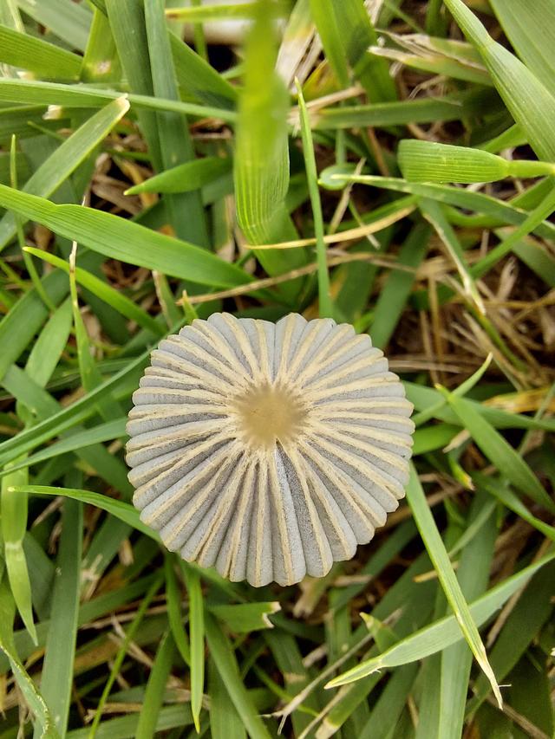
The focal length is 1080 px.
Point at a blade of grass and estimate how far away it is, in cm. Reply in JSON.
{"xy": [63, 616], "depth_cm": 11.8}
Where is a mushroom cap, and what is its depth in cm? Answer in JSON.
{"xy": [267, 444], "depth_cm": 9.4}
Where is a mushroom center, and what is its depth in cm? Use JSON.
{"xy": [269, 415], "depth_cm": 9.4}
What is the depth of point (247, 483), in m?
0.095
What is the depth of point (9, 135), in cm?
12.4
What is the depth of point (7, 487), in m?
0.116
